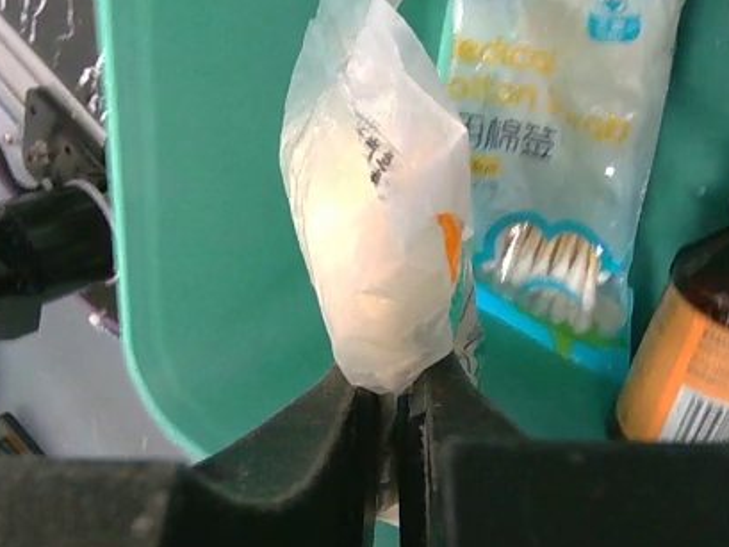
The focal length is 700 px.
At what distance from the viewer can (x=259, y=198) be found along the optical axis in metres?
0.21

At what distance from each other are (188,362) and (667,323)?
13.6 cm

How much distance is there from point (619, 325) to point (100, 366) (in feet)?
1.42

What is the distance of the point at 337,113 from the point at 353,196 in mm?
19

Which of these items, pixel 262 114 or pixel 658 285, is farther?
pixel 658 285

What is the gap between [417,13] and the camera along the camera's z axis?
225mm

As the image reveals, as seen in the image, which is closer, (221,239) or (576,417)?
(221,239)

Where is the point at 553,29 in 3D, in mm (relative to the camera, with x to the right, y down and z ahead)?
(50, -65, 180)

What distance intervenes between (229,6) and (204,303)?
0.08 metres

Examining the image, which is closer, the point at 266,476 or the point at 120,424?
the point at 266,476

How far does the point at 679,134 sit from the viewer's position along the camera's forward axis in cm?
19.7

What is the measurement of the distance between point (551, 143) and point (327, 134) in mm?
92

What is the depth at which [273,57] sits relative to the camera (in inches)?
7.50

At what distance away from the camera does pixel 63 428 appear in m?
0.65

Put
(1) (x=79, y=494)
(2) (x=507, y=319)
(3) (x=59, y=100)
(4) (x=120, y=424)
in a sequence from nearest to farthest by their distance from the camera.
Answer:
(1) (x=79, y=494) → (2) (x=507, y=319) → (3) (x=59, y=100) → (4) (x=120, y=424)

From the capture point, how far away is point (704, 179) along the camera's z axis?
0.20 m

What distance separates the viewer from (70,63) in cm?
42.3

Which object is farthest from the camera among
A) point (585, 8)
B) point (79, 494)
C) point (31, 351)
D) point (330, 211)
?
point (31, 351)

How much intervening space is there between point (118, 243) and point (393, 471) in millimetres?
103

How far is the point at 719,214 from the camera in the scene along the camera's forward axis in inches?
7.73

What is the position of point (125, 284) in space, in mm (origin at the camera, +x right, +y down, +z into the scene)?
(-63, 3, 192)

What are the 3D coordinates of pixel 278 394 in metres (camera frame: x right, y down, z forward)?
(-0.026, 0.037, 0.220)

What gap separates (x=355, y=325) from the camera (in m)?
0.12
